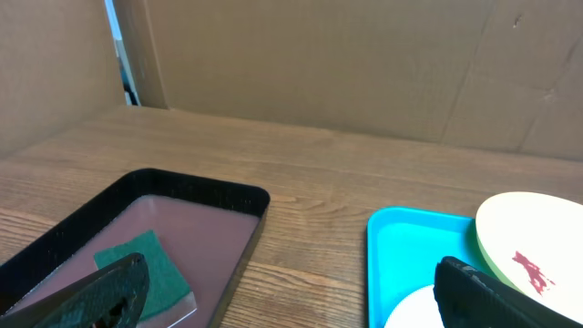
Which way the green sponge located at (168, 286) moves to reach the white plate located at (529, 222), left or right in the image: right.
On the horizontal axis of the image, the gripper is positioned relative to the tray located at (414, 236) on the left.
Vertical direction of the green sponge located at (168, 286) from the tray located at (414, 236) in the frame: down
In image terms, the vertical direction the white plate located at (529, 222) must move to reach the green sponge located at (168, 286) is down.
